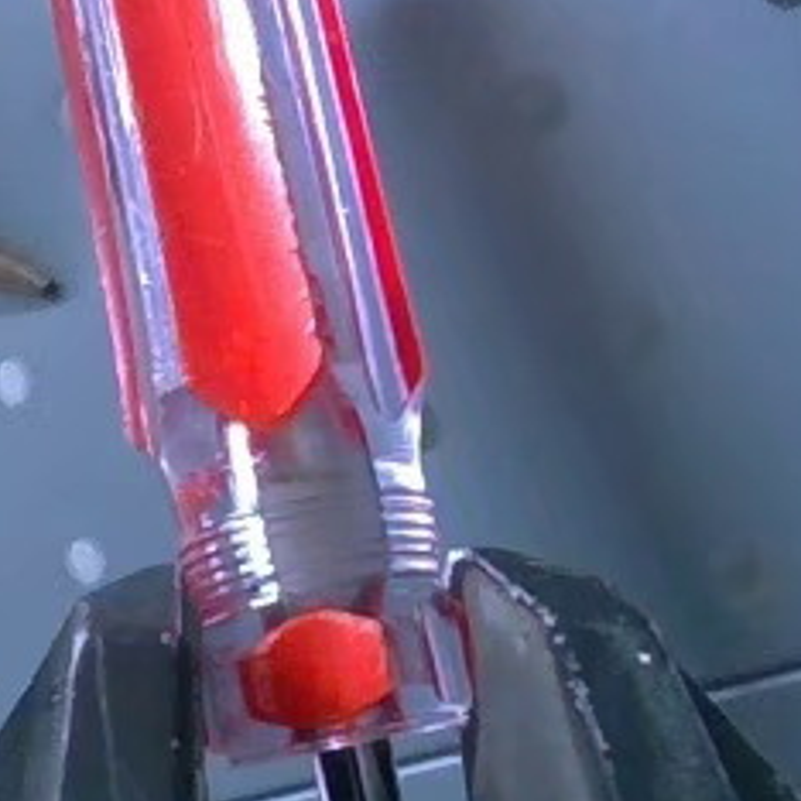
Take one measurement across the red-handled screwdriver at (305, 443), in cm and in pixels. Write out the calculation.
Physical span ≈ 1.8 cm
Edge pixels: (166, 469), (416, 424)
Span in pixels = √((416 - 166)² + (469 - 424)²) = 254 px
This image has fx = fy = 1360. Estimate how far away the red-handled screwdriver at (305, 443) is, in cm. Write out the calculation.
Distance from the camera = focal length × physical span / span in pixels = 1360 × 1.8 / 254 = 9.6 cm
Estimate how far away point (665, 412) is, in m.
0.13
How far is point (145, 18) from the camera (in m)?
0.10
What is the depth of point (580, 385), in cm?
13.6
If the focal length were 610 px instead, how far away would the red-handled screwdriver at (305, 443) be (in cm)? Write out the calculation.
Distance from the camera = focal length × physical span / span in pixels = 610 × 1.8 / 254 = 4.3 cm
